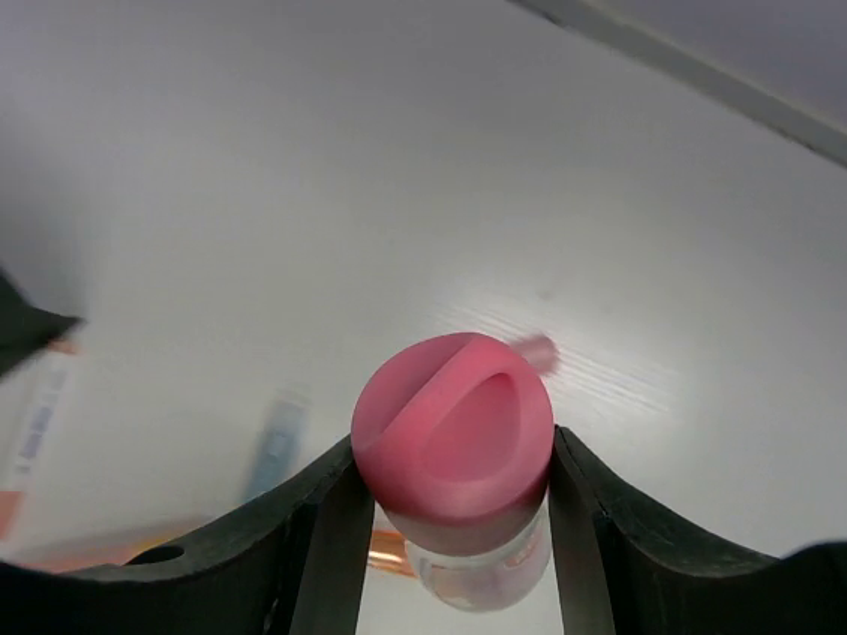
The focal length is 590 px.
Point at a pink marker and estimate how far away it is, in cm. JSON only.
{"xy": [454, 415], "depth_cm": 11.8}
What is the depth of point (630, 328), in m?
0.422
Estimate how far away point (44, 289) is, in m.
0.359
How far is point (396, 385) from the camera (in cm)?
12.4
